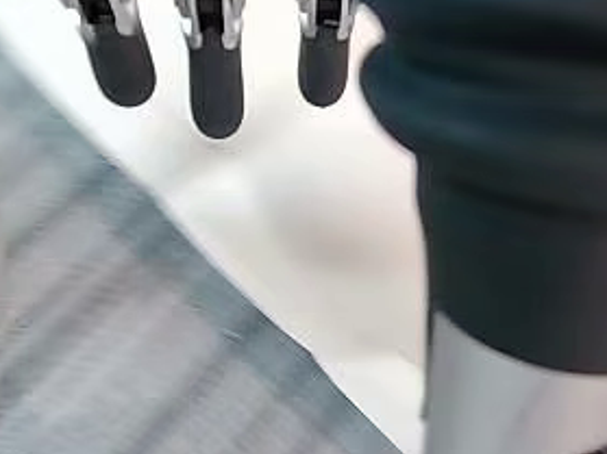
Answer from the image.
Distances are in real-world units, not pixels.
The distance from the spot at pixel x=133, y=72 to the spot at pixel x=127, y=16 is 2.6 centimeters.
The distance from the spot at pixel x=299, y=196 to the spot at pixel x=494, y=231 is 34.6 centimeters.
The distance from the spot at pixel x=196, y=46 to the spot at pixel x=466, y=422 is 11.5 centimeters.
Comparing the spot at pixel x=299, y=196 with the spot at pixel x=494, y=231, the nearer to the camera is the spot at pixel x=494, y=231.
